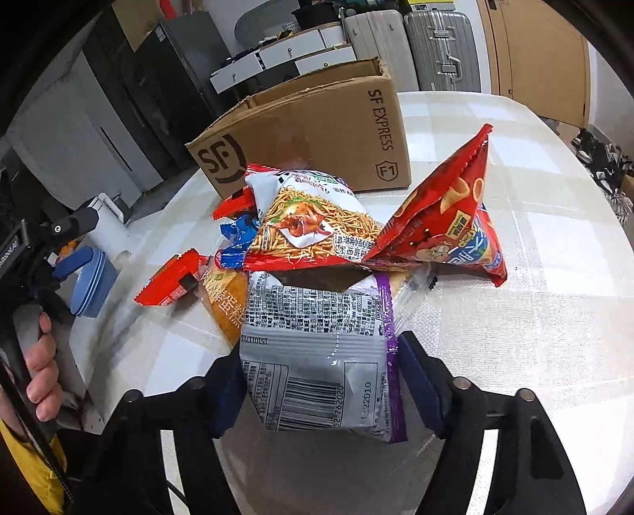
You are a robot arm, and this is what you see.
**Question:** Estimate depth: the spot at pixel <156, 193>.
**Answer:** Roughly 228.9 centimetres from the viewpoint.

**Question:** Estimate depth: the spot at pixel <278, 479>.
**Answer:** Roughly 11.1 centimetres from the viewpoint.

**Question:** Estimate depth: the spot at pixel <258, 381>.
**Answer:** Roughly 9.1 centimetres from the viewpoint.

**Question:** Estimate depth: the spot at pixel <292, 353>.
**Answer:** Roughly 9.4 centimetres from the viewpoint.

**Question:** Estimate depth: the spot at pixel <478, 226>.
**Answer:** Roughly 11.2 centimetres from the viewpoint.

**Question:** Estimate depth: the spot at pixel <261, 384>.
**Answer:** Roughly 9.1 centimetres from the viewpoint.

